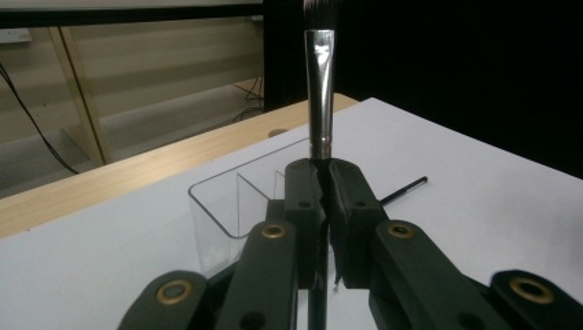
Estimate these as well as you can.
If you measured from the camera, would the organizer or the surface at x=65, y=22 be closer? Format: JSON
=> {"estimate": "organizer"}
